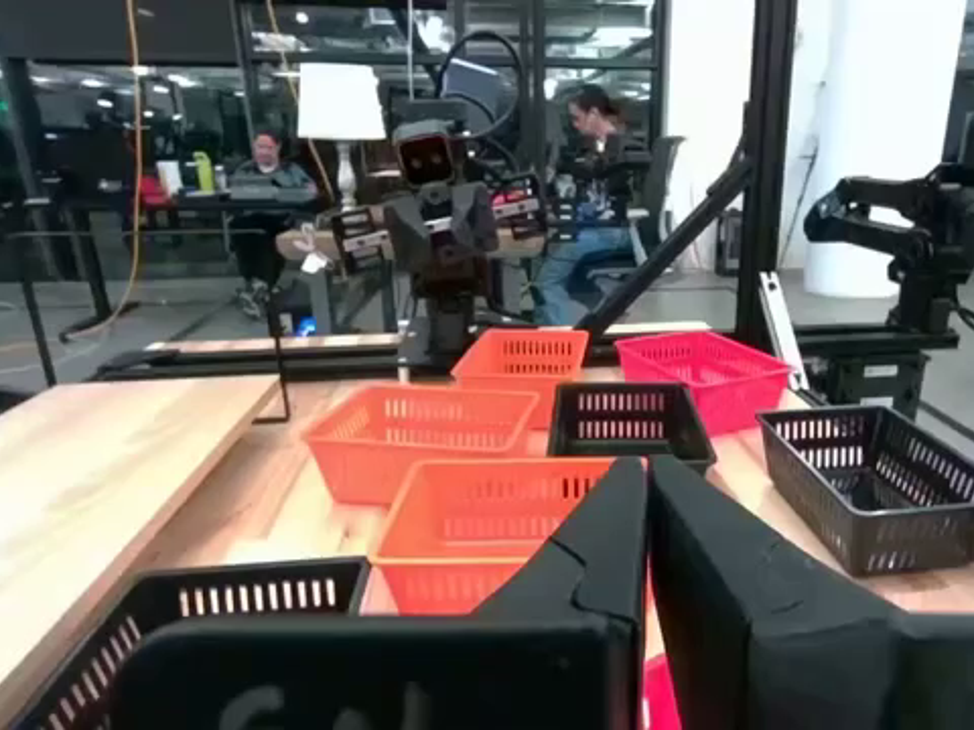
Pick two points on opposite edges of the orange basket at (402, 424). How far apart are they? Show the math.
True span ≈ 16.1 cm
Opposite edges: (321, 467), (516, 393)
Span in pixels = sqrt((516 - 321)^2 + (467 - 393)^2) = 209 px
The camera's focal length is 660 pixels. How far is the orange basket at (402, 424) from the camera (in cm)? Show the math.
Distance from the camera = focal length * true span / span in pixels = 660 * 16.1 / 209 = 50.8 cm
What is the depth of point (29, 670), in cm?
27.5
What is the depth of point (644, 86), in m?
4.133
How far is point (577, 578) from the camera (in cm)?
6.4
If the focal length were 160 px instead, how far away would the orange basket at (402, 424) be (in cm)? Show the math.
Distance from the camera = focal length * true span / span in pixels = 160 * 16.1 / 209 = 12.3 cm
